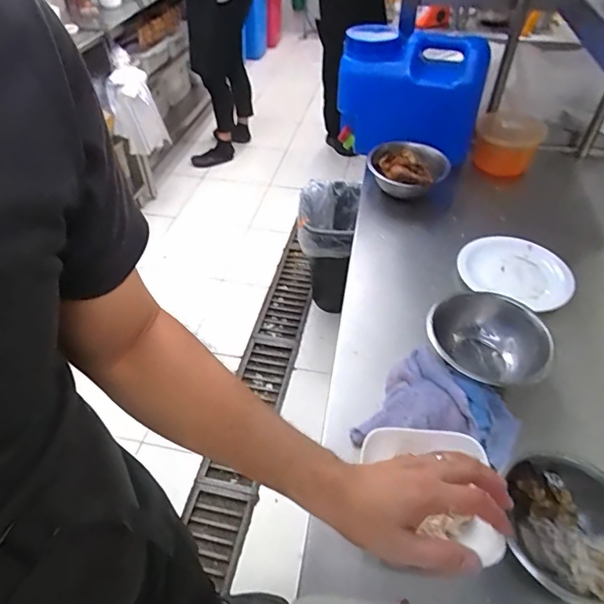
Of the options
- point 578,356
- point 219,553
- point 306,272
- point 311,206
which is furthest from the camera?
point 306,272

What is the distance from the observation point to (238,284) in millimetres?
2140

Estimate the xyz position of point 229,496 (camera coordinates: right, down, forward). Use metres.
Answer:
(-0.224, 0.599, 1.409)

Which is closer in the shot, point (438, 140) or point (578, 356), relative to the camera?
point (578, 356)

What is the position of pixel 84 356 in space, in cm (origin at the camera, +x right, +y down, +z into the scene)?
(-20.4, 5.1, 42.8)

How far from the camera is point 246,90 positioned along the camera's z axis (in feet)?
8.642

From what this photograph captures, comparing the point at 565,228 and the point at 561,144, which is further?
the point at 561,144

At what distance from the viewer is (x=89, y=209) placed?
272 millimetres

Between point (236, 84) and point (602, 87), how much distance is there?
7.018 feet

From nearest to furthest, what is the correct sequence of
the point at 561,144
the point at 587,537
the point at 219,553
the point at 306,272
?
the point at 587,537 → the point at 561,144 → the point at 219,553 → the point at 306,272

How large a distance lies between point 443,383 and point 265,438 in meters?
0.295

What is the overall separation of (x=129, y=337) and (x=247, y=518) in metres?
1.128

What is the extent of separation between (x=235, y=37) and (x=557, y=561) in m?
2.381

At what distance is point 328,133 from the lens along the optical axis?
2642mm

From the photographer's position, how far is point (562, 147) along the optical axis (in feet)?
3.532

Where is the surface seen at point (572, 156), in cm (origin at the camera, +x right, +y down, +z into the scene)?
(62.2, -33.5, 105.0)

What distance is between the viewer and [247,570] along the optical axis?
4.094 ft

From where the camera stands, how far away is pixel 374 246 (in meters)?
0.916

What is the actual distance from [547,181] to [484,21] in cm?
90.0

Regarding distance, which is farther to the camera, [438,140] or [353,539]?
[438,140]

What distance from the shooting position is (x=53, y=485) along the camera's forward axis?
0.296 m

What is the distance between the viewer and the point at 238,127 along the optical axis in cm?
268.9

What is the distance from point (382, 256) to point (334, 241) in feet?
2.172
